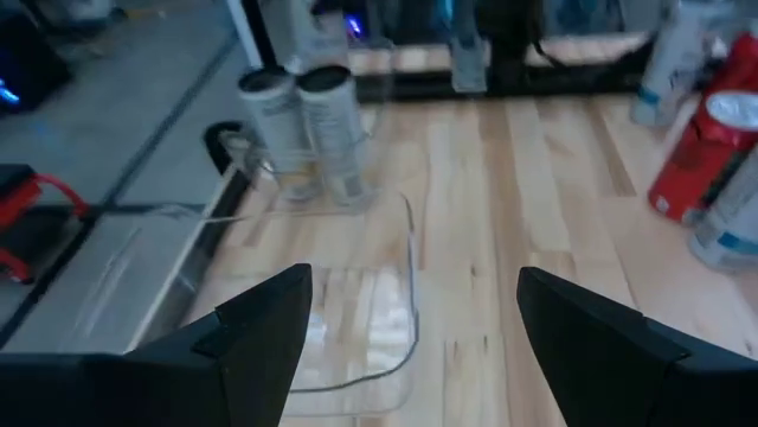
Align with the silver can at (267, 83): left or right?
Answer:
left
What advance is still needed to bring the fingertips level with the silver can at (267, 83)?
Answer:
0.321 m
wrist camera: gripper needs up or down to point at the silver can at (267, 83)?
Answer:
up
